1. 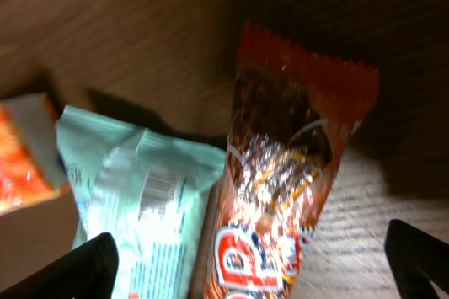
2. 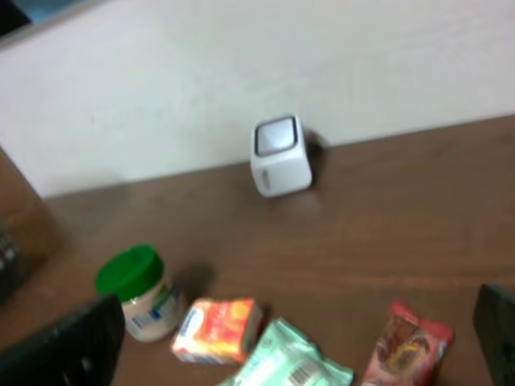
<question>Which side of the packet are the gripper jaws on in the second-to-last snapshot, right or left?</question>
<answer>Left</answer>
